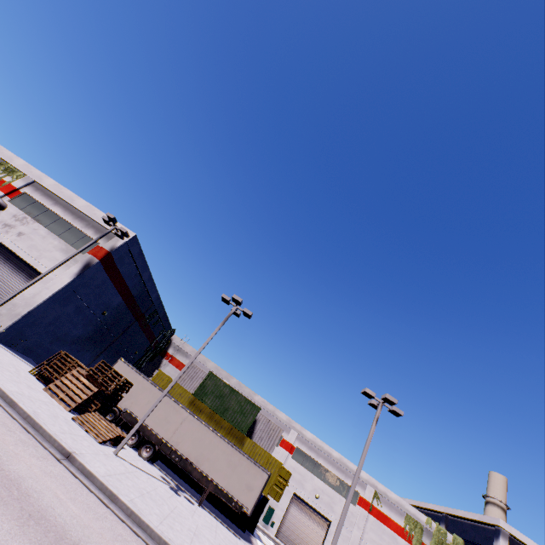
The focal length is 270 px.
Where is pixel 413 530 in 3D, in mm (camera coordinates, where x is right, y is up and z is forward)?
(16493, -30246, 31891)

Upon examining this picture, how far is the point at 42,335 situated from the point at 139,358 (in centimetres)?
1651

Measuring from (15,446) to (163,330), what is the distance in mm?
30323

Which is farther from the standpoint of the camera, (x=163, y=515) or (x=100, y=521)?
(x=163, y=515)

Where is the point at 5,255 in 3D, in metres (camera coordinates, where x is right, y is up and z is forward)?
(-19.78, 1.23, 20.19)

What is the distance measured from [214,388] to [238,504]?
11292mm

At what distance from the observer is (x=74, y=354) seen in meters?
24.0

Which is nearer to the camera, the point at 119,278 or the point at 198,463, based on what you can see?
the point at 198,463

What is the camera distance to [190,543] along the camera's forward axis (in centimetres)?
970

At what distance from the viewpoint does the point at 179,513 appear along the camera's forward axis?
476 inches

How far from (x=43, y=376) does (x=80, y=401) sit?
304 centimetres

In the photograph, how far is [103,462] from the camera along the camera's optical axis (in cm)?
1077

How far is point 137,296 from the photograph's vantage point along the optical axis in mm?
27656

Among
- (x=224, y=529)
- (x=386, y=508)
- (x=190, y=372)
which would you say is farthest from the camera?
(x=386, y=508)

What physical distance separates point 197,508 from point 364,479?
88.5 feet

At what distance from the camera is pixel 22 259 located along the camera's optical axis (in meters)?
19.9

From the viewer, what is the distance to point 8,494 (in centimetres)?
572

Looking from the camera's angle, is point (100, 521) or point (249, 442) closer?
point (100, 521)

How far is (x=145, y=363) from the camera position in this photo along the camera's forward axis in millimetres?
37312

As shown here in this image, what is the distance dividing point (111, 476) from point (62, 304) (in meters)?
14.7

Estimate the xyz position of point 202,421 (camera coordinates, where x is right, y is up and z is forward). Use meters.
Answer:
(-5.56, -11.83, 21.58)

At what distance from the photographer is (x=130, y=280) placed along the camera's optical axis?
998 inches

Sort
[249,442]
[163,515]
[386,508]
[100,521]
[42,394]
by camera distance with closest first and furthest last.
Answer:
[100,521] → [163,515] → [42,394] → [249,442] → [386,508]
